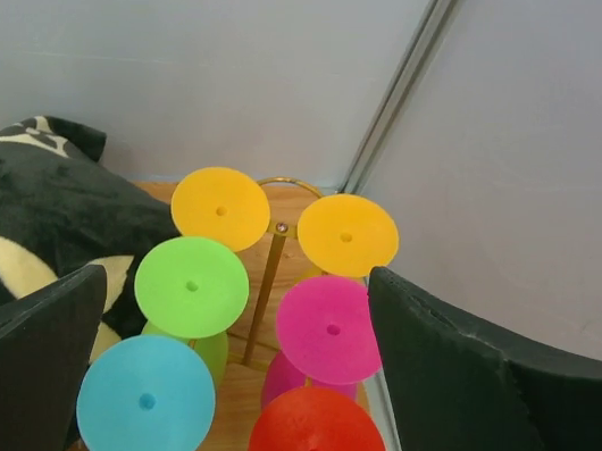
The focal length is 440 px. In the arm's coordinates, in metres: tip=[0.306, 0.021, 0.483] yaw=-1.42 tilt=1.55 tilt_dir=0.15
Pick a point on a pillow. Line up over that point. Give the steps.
Pillow: at (14, 208)
Where the gripper would land: (207, 401)
Gap right in the picture ≈ -0.198 m
Gap up in the picture ≈ 0.202 m
Picture right, in the arm's axes = (cos(yaw), sin(yaw)) = (cos(-1.42), sin(-1.42)) = (0.150, -0.989)
Picture up, in the arm's axes = (-sin(yaw), cos(yaw)) = (0.989, 0.150)
Move = gap right × picture right + gap up × picture up = -0.198 × (0.150, -0.989) + 0.202 × (0.989, 0.150) = (0.170, 0.226) m
Goal = tip + move = (0.306, 0.021) + (0.170, 0.226) = (0.476, 0.247) m
Length of the move = √(0.170² + 0.226²) = 0.283 m
Already lined up (within 0.02 m)? 0.283 ≥ 0.02, so no
